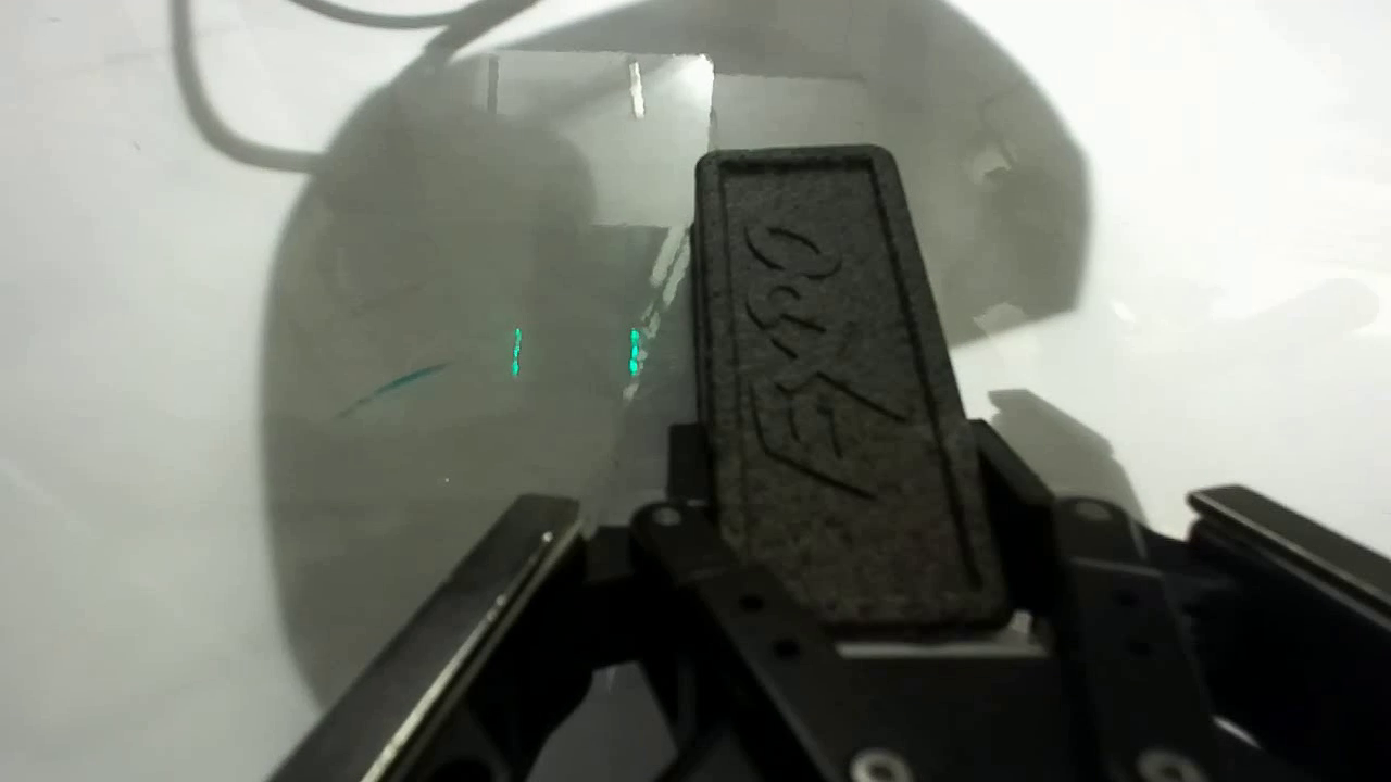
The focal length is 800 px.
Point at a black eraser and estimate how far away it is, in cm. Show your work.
Location: (831, 391)
Edge pixels: (704, 425), (950, 365)
Size in the image = √((950 − 704)² + (425 − 365)²) = 253 px
Real size ≈ 4.9 cm
Depth = focal length × real size / size in the image = 800 × 4.9 / 253 = 15.5 cm
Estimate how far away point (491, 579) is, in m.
0.105
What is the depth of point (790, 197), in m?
0.182
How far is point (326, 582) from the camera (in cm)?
18.0
